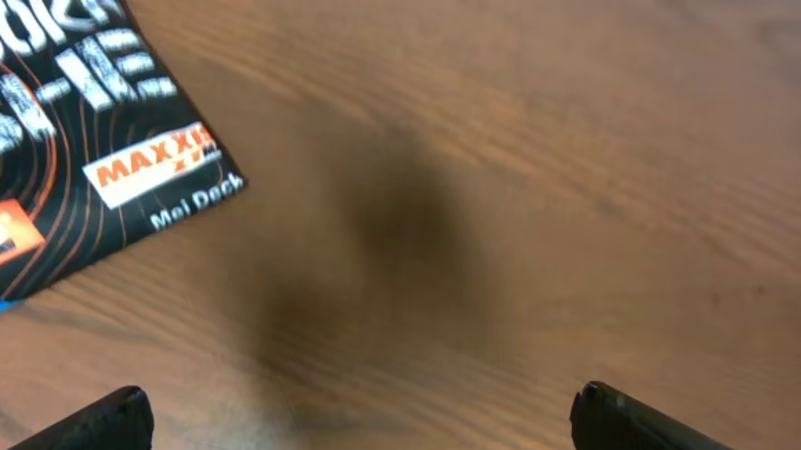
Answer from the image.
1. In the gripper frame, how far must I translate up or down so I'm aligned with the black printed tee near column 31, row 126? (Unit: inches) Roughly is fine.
up: 1 inch
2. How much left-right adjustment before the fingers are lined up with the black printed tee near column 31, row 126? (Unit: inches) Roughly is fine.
left: 7 inches
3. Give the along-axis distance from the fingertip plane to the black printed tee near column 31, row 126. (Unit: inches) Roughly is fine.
about 7 inches
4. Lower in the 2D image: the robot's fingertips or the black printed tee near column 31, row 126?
the robot's fingertips
